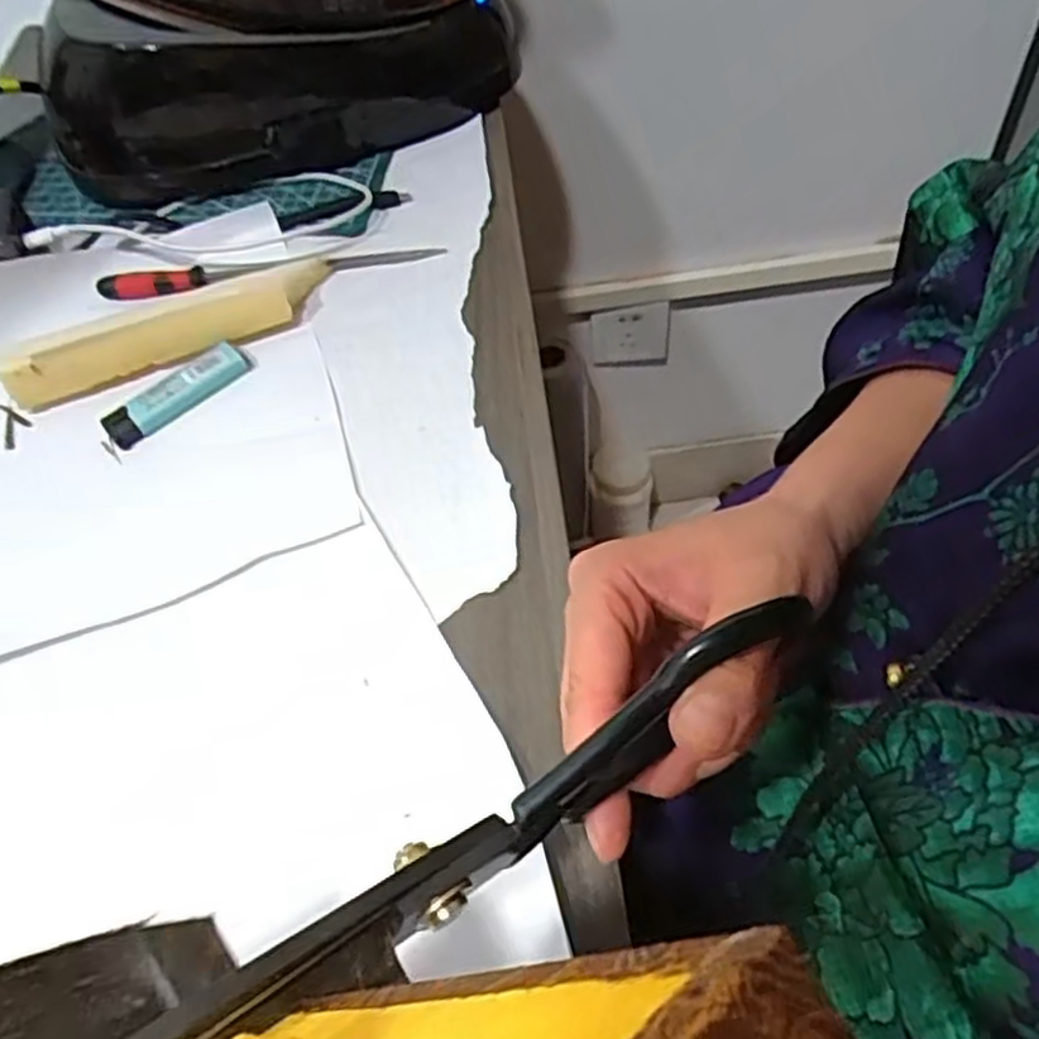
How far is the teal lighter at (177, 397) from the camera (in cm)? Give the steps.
Edge pixels: (107, 438), (244, 351)
Physical span ≈ 8.6 cm
Span in the image = √((244 - 107)² + (438 - 351)²) = 162 px
Focal length ≈ 870 px
Distance from the camera = focal length × physical span / span in the image = 870 × 8.6 / 162 = 46.2 cm
